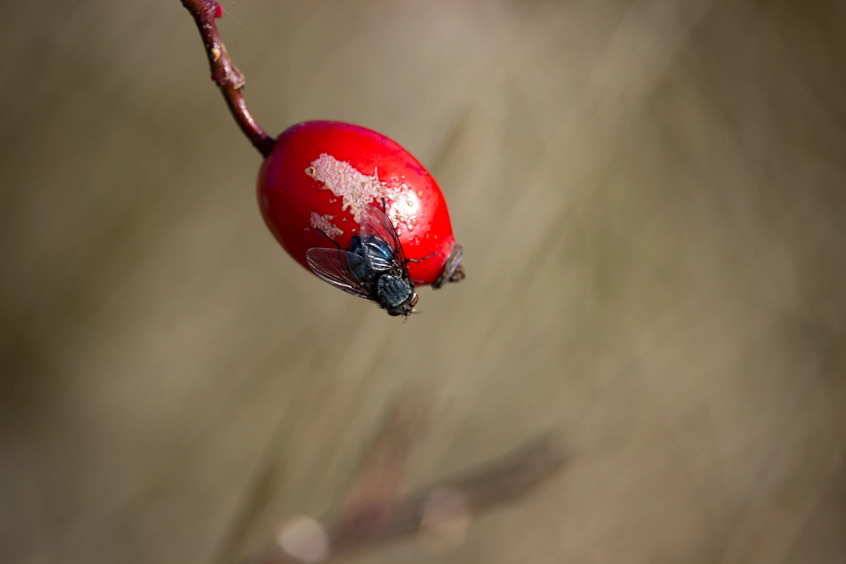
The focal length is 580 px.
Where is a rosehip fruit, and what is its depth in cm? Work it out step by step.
Location: (349, 184)
Endpoints: (265, 160), (461, 248)
Size in the image = √((461 − 265)² + (248 − 160)²) = 215 px
Physical size ≈ 1.8 cm
Distance from the camera = focal length × physical size / size in the image = 580 × 1.8 / 215 = 4.9 cm
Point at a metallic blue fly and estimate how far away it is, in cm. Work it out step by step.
Location: (370, 265)
Endpoints: (324, 234), (415, 297)
Size in the image = √((415 − 324)² + (297 − 234)²) = 111 px
Physical size ≈ 1.0 cm
Distance from the camera = focal length × physical size / size in the image = 580 × 1.0 / 111 = 5.2 cm
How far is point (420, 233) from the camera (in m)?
0.050
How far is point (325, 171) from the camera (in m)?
0.048
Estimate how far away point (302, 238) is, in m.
0.049
